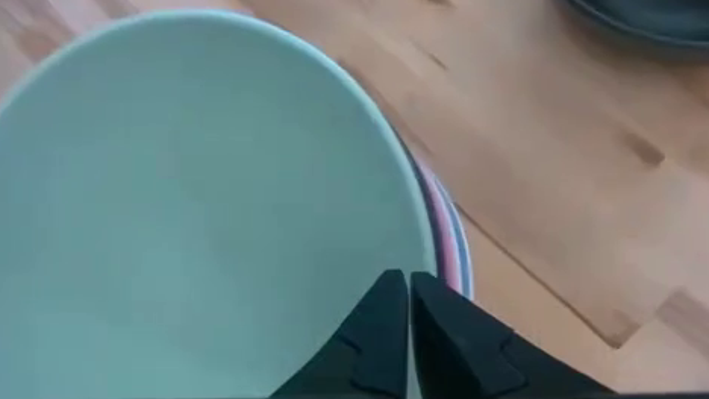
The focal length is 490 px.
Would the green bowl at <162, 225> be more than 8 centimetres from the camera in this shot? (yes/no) Yes.
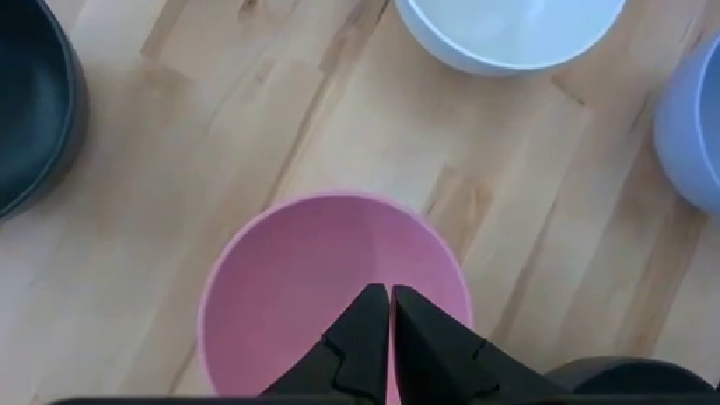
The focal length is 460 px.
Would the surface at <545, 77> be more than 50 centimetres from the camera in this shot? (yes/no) No.
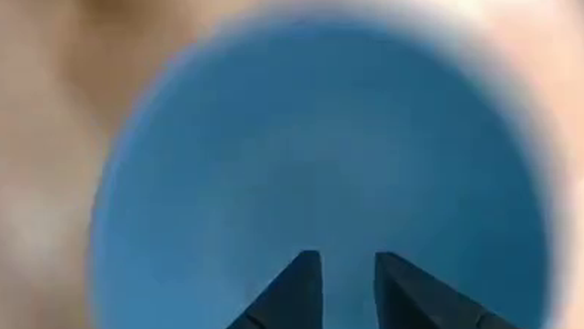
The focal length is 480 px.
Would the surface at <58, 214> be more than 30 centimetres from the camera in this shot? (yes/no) No.
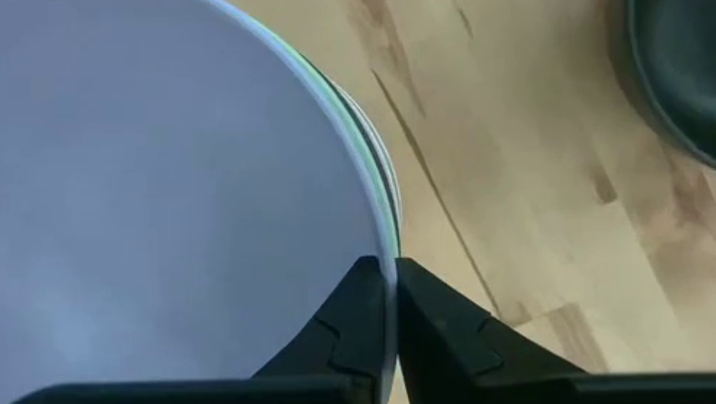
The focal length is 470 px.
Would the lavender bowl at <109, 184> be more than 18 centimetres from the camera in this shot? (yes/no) No.
